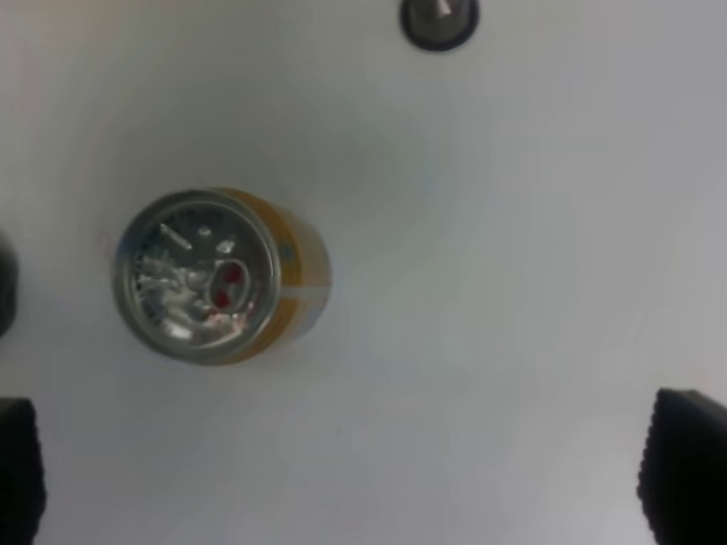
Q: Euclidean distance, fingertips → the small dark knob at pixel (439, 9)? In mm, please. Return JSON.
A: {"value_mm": 244}
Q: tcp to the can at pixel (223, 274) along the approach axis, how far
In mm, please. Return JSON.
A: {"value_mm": 126}
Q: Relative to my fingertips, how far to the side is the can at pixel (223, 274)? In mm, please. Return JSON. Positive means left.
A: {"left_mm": 39}
